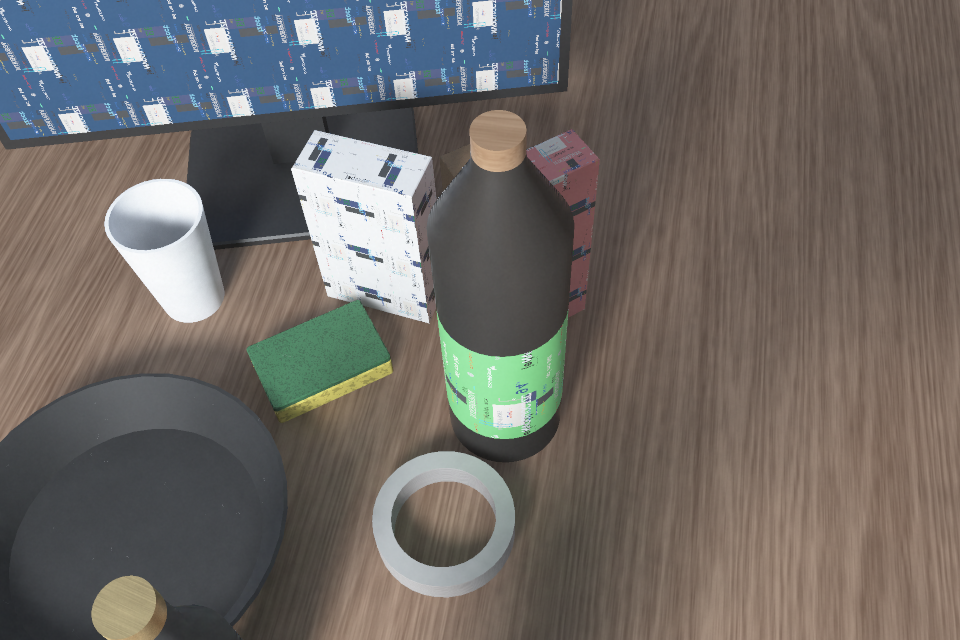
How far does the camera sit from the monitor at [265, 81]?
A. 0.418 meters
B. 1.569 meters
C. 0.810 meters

C

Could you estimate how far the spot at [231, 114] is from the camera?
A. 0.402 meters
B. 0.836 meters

B

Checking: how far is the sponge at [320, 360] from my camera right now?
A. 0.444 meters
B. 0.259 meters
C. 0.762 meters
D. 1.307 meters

C

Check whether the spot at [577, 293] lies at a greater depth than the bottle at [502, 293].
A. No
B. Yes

B

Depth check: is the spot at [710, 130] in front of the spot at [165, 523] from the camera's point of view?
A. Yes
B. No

B

